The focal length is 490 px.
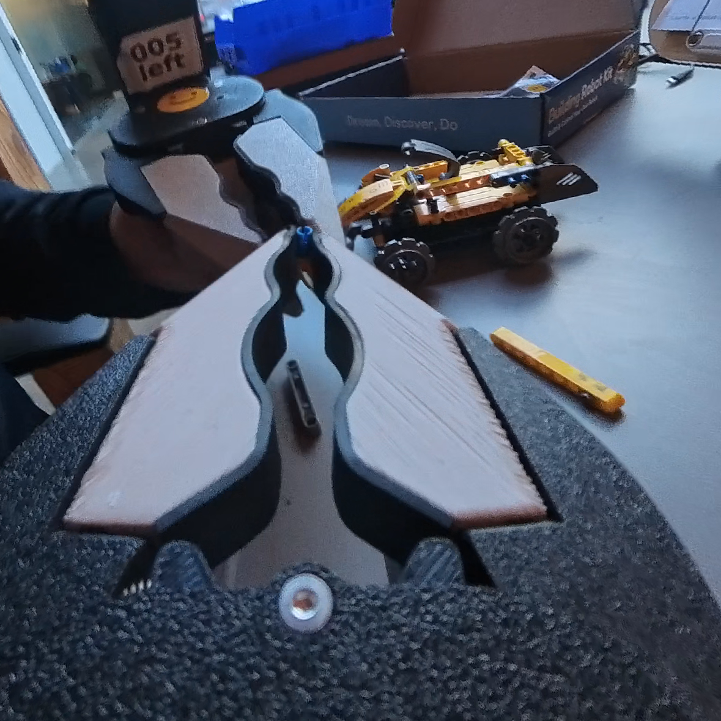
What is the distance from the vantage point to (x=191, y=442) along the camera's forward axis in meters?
0.074

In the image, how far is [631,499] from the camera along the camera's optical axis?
0.244 ft

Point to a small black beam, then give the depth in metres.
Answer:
(302, 400), 0.266 metres

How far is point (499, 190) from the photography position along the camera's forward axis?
33.6 cm

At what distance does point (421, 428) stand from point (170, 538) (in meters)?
0.039

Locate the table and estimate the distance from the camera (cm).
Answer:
(707, 337), 25.8 cm

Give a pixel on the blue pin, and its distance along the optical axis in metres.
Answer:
(302, 235), 0.129 metres

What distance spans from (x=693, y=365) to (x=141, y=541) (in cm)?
25.8

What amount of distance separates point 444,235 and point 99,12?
23.7 cm

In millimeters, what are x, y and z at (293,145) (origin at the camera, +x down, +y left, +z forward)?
(-88, 28, 187)

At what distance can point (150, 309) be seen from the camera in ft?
1.093

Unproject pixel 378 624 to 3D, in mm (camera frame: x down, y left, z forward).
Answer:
(26, -1, 55)

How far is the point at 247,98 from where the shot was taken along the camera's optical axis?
209mm

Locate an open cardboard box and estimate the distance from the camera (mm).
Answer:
(517, 19), 597 mm

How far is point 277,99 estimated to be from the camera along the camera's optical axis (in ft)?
0.709

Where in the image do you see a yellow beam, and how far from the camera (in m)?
[558, 369], 0.249 m

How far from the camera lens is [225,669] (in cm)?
5.1

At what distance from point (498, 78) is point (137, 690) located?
75.2cm

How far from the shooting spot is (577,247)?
33.7 cm
